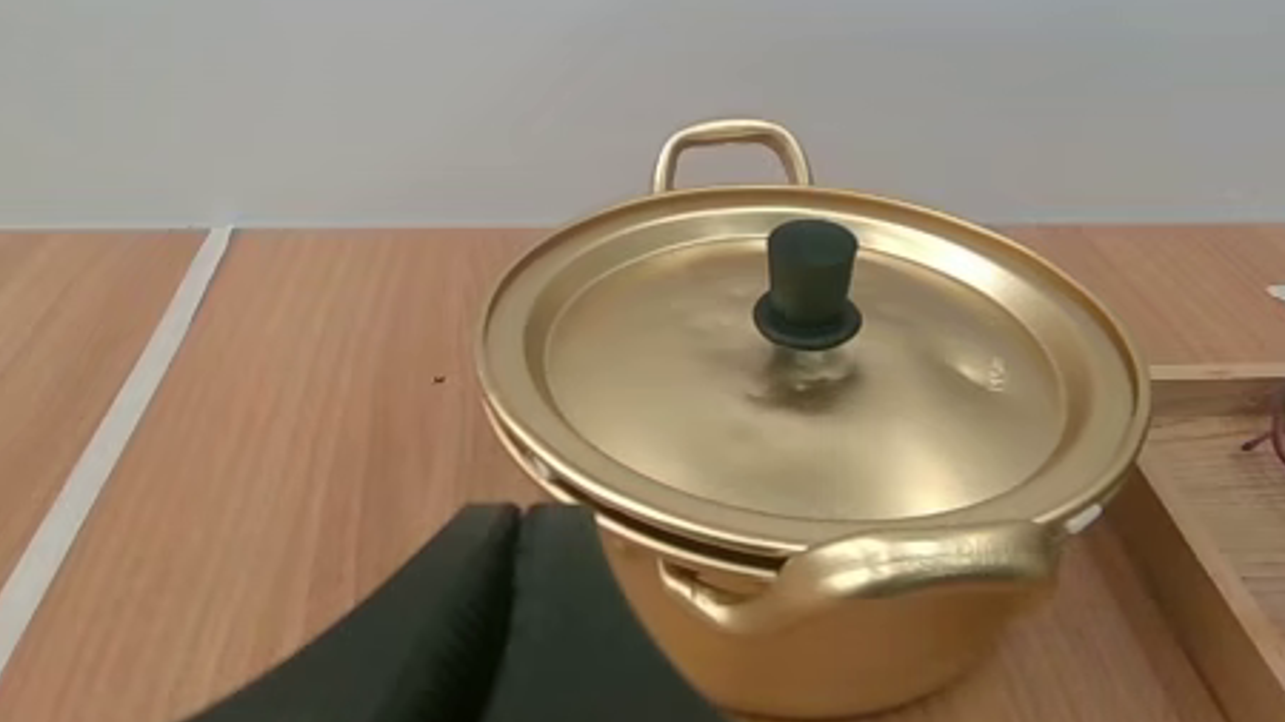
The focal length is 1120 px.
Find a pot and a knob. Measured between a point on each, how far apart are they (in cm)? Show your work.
Pot: pixel (855, 657), depth ~ 24.5 cm
Knob: pixel (806, 286), depth ~ 27.1 cm
Difference in the image plane ~ 8.2 cm
Depth difference = 27.1 - 24.5 = 2.6 cm
Total distance = sqrt(difference in the image plane**2 + depth difference**2) = sqrt(8.2**2 + 2.6**2) = 8.6 cm
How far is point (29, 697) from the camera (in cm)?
27.3
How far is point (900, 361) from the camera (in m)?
0.278
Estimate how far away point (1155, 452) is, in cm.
35.1
